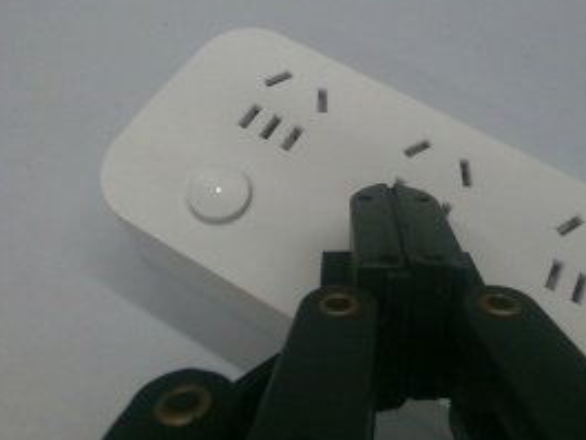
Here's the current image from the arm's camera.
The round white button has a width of 14 millimetres.
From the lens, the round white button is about 113 millimetres away.
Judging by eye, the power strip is 122 millimetres from the camera.
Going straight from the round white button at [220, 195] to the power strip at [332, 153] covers 30 millimetres.
